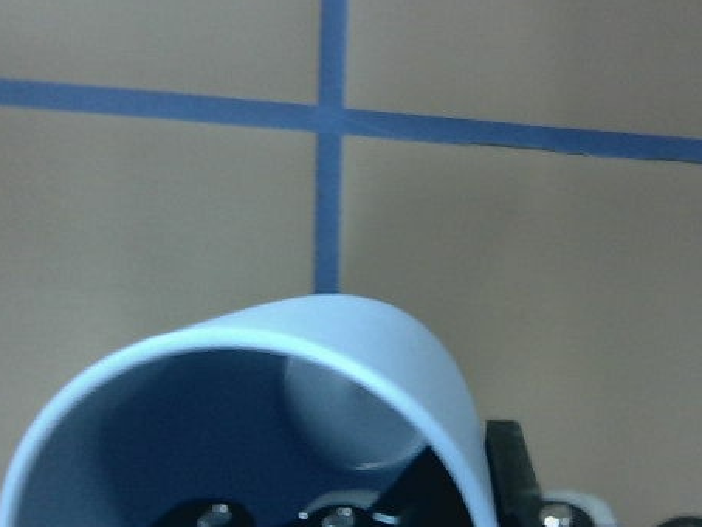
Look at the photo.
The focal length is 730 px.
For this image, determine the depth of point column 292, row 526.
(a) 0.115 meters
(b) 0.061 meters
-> a
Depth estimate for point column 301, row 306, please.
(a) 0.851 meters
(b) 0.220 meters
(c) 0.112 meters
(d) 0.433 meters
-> b
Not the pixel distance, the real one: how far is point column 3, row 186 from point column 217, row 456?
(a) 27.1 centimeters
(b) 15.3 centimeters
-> b
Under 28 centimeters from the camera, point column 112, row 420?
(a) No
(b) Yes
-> b
